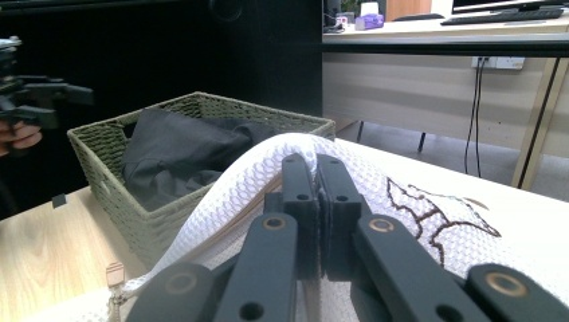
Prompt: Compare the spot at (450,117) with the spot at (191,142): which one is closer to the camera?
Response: the spot at (191,142)

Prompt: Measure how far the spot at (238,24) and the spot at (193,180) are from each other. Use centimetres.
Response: about 85.7 cm

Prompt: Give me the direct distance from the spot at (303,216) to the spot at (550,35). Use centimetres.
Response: about 111.2 cm

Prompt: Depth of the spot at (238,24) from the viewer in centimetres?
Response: about 106.8 cm

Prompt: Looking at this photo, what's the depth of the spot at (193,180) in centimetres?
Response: about 39.2 cm

